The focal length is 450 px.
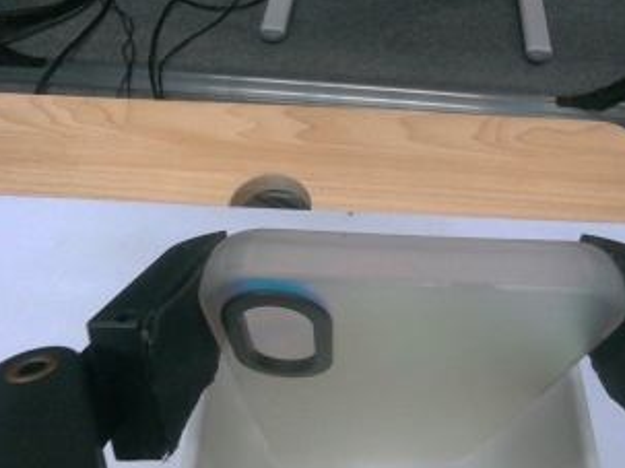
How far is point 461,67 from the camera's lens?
4.021ft

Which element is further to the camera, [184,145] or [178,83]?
[178,83]

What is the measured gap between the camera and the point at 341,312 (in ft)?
0.24

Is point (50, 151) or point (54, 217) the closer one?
point (54, 217)

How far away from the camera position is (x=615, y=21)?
129.7 cm

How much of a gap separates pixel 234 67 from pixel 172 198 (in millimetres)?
1068

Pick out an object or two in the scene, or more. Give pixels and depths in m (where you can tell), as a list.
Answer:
- bare wooden strip [331,145]: 0.296 m
- round grommet [269,192]: 0.278 m
- frosted translucent phone case [434,339]

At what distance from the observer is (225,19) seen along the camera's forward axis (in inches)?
52.78

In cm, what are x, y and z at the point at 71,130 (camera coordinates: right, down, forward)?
(-16.0, -6.9, 31.4)

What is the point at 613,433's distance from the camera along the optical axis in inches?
7.20

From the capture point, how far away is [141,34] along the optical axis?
1.32 meters

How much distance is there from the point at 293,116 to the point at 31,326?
19.4 cm

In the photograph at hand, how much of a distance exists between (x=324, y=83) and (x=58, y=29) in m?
0.79

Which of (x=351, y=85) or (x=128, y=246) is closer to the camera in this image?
(x=128, y=246)

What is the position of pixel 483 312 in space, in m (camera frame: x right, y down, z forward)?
(0.028, 0.013, 0.070)

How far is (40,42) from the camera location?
1.32 metres

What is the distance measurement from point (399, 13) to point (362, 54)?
0.22 meters

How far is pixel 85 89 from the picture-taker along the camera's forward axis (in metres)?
1.22
